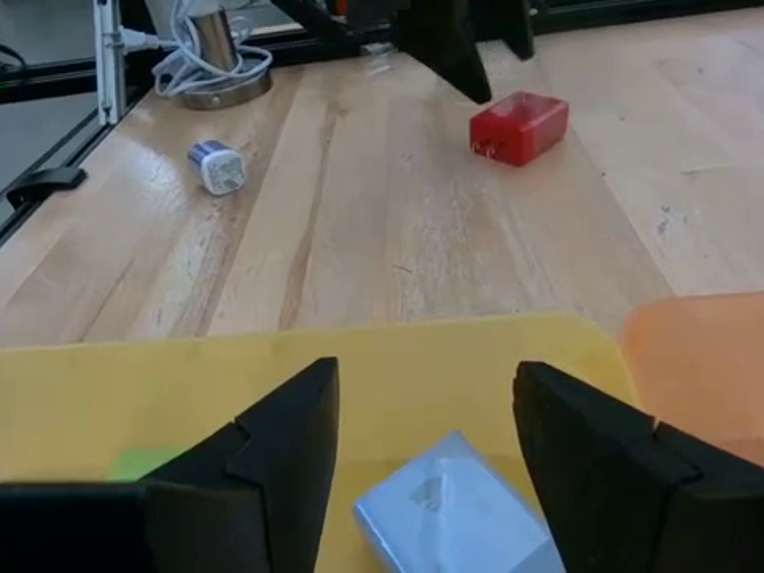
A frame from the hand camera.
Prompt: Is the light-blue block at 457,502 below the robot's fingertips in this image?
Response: yes

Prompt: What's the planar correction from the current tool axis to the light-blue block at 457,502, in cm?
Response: right 1.5, down 6.3

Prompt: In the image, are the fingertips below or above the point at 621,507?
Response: above

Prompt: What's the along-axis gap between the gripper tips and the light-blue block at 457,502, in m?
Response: 0.032

